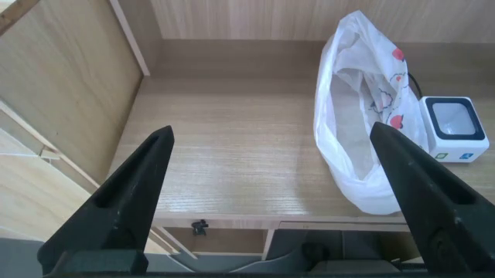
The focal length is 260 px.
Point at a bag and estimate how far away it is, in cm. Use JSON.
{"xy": [365, 95], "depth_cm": 55.0}
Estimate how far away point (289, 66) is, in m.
0.613
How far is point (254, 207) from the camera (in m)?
0.423
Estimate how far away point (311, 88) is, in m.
0.574
